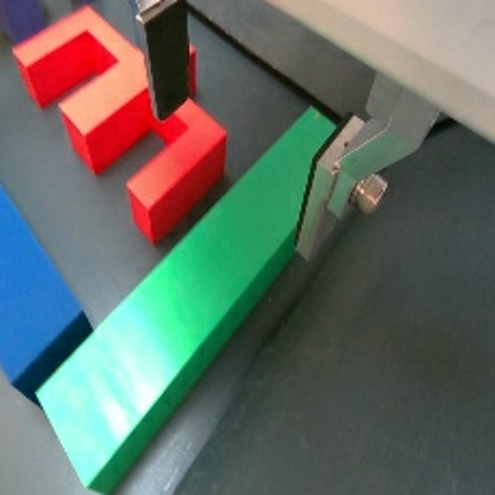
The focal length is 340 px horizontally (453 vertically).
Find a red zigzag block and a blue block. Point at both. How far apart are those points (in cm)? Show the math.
Red zigzag block: at (110, 112), depth ~ 22.5 cm
Blue block: at (26, 313), depth ~ 15.7 cm
Gap across the image ~ 9.1 cm
Depth gap = 22.5 - 15.7 = 6.8 cm
Distance = sqrt(gap across the image**2 + depth gap**2) = sqrt(9.1**2 + 6.8**2) = 11.4 cm
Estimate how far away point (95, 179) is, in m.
0.239
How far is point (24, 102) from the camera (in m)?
0.270
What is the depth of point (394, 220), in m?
0.197
